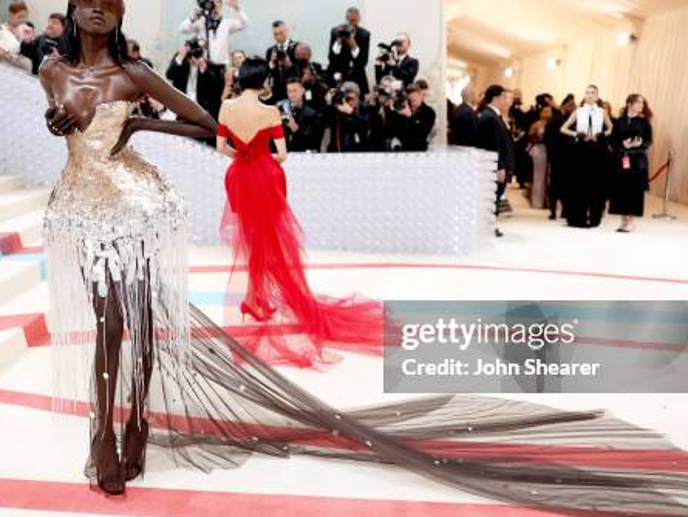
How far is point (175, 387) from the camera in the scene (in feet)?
9.32

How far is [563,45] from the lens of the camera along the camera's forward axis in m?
17.3

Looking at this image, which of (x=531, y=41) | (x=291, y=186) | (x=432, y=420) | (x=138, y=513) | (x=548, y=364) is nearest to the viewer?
(x=138, y=513)

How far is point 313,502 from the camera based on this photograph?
8.29ft

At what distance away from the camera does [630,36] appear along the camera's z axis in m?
13.6

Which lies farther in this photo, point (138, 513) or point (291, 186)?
point (291, 186)

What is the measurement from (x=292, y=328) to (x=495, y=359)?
112 centimetres

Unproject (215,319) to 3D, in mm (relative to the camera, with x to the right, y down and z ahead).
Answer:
(-795, 378, 4595)

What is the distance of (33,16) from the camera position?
31.7 feet

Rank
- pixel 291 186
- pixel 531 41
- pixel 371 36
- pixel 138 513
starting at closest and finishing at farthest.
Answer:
pixel 138 513
pixel 291 186
pixel 371 36
pixel 531 41

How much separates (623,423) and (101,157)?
7.64 feet

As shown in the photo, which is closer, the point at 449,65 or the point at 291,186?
the point at 291,186

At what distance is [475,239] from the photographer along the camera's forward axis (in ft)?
23.6

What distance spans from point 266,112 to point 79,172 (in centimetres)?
193

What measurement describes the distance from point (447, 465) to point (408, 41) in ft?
23.3

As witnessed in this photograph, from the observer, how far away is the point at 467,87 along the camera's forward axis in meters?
8.31

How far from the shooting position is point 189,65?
8191 millimetres

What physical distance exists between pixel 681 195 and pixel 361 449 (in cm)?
1058

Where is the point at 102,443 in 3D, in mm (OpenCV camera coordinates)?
(-822, 630, 2518)

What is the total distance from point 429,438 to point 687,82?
1069cm

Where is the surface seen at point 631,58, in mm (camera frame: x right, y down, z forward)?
(5198, -3632, 13812)

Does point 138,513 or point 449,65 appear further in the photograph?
point 449,65

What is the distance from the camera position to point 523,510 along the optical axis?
8.21ft
